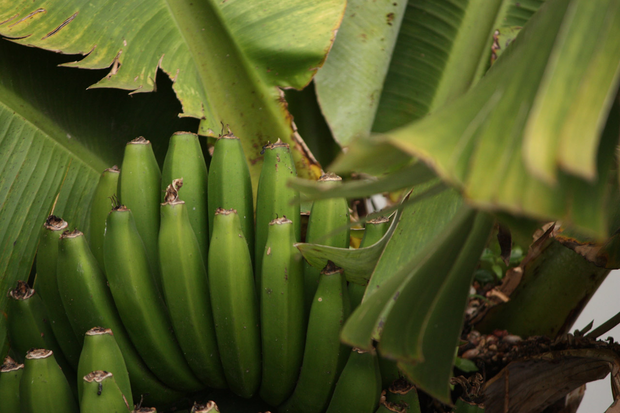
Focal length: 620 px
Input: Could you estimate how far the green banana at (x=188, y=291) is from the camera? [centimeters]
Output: approximately 47 cm
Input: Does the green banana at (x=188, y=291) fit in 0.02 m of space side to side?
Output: no
